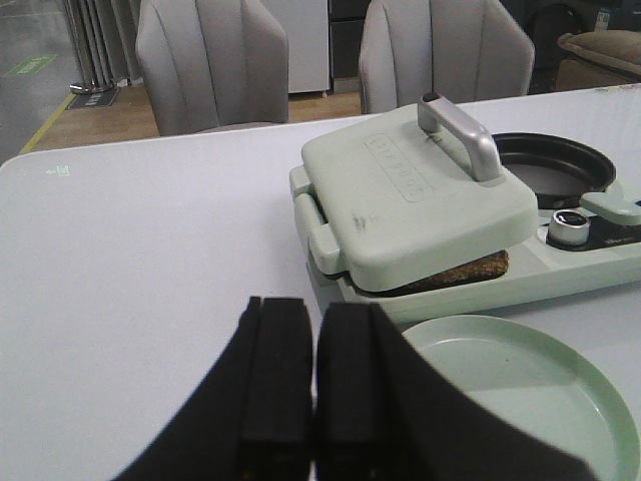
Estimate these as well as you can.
- Is the point at (157, 272) less than 100cm from the camera? True or false?
= true
- Of the two, the point at (409, 136) and the point at (476, 187), which one is farther back?
= point at (409, 136)
- What's the front-to-back distance from the point at (237, 287) to the point at (396, 72), relative to the camera? (Unit: centimetres)
= 84.9
- What's the depth to the point at (79, 441)? (Unit: centimetres)
= 37.2
- Can you tell if the point at (496, 188) is more than 25cm away from the camera? True or false?
= true
